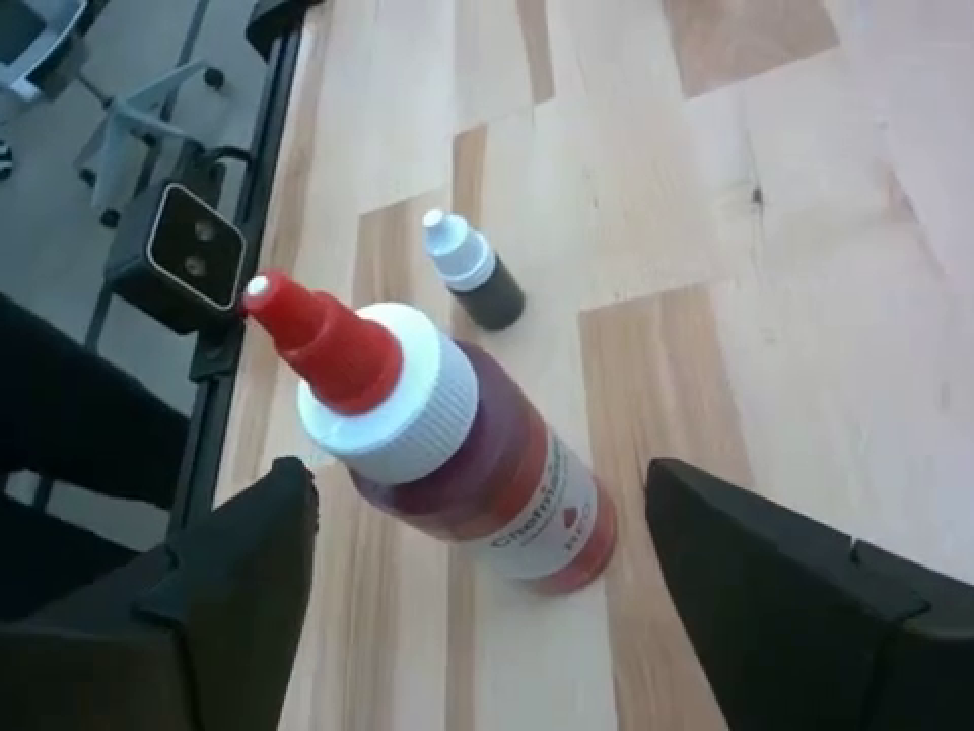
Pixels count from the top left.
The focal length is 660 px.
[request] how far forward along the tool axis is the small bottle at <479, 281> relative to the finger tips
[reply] The small bottle at <479, 281> is 98 mm ahead.
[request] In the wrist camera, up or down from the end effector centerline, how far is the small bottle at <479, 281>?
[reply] Around 12 mm up, I think.
